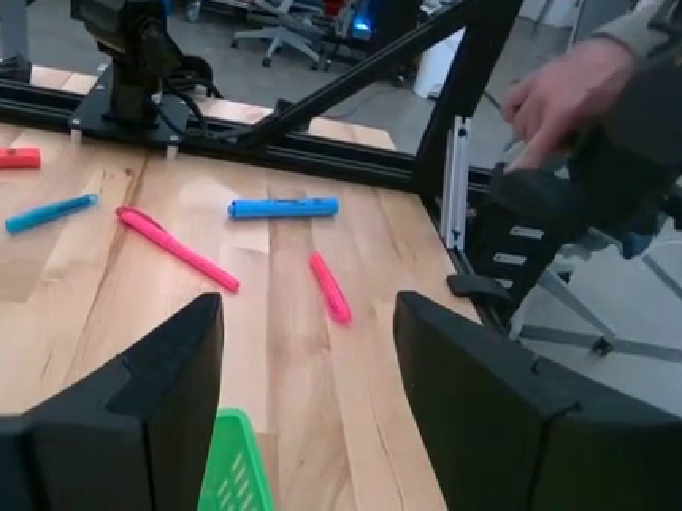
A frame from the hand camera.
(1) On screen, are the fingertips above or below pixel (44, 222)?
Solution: Below.
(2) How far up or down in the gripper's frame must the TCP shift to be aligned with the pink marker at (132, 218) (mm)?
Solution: 95 millimetres down.
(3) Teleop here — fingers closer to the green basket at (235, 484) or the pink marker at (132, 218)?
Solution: The green basket.
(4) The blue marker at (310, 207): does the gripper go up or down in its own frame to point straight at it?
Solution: Down.
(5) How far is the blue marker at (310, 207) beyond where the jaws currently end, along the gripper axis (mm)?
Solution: 420 millimetres.
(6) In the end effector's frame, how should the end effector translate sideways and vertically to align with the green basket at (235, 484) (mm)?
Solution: 26 millimetres to the left; 157 millimetres down.
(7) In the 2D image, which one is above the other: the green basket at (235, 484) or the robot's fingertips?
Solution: The robot's fingertips.
